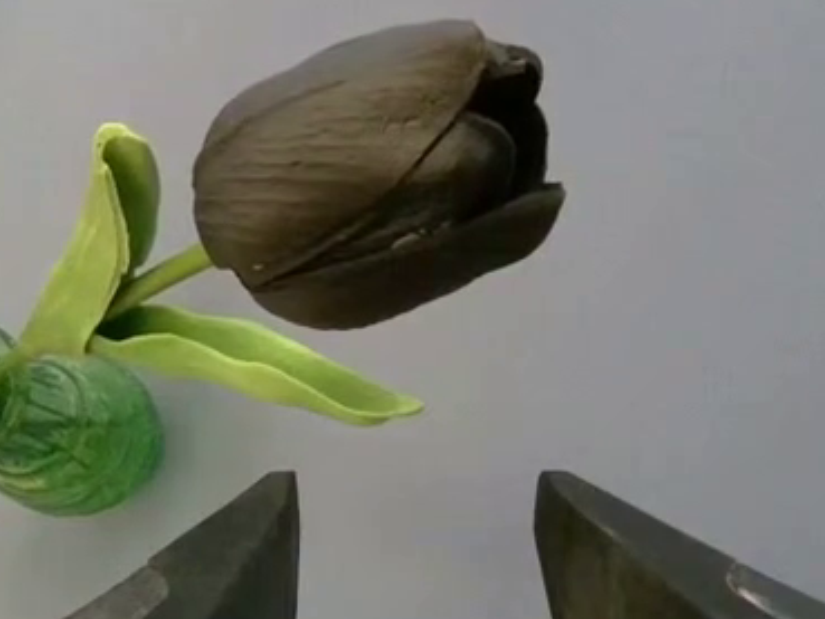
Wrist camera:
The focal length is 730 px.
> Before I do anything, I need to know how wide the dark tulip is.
4.3 cm
